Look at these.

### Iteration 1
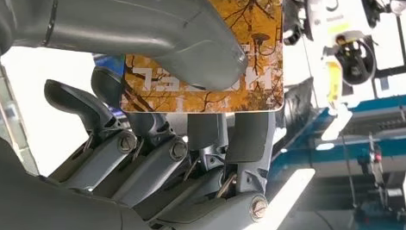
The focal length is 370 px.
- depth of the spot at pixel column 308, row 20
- 1.86 m

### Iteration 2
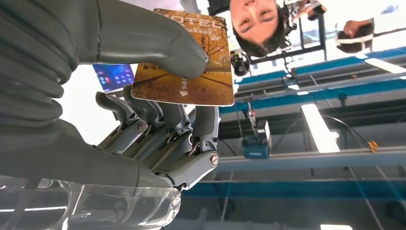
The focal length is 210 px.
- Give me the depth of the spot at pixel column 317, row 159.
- 1.99 m
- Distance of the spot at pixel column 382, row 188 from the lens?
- 1.80 m

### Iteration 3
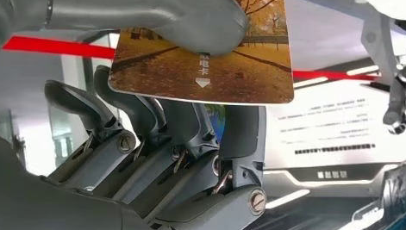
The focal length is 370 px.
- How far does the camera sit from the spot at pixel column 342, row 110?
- 7.00 m
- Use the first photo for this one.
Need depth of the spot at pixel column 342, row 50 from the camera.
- 1.86 m
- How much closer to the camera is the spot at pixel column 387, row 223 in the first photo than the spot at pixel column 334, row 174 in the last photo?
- 5.39 m
